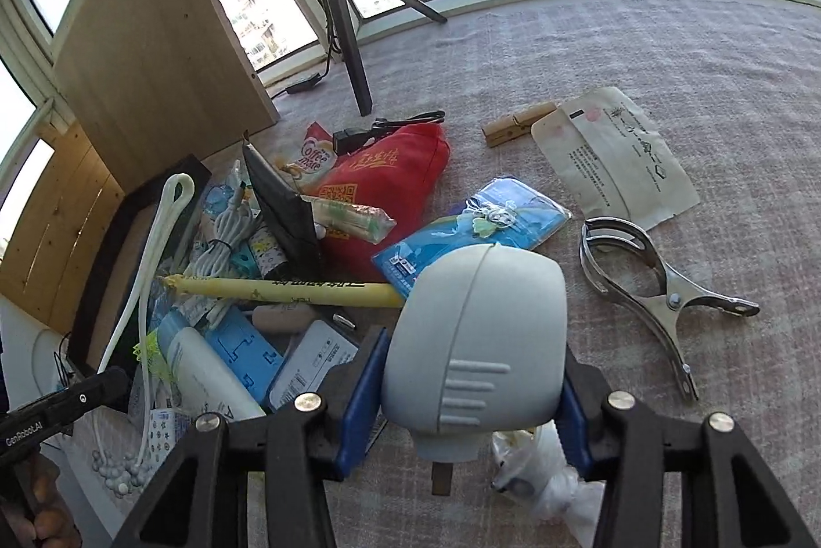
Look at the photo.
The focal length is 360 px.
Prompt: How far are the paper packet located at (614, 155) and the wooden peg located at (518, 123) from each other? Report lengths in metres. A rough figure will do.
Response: I'd say 0.08 metres.

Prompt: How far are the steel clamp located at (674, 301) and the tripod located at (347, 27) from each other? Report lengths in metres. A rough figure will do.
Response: I'd say 0.36 metres.

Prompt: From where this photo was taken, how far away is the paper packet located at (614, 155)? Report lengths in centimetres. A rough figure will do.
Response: Estimated at 20 centimetres.

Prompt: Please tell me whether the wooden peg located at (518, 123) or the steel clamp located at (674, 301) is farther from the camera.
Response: Farther: the wooden peg

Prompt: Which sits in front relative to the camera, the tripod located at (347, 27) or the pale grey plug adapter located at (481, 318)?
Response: Pretty sure it's the pale grey plug adapter.

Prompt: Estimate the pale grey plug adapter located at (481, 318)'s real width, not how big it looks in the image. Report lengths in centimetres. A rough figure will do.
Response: Roughly 5 centimetres.

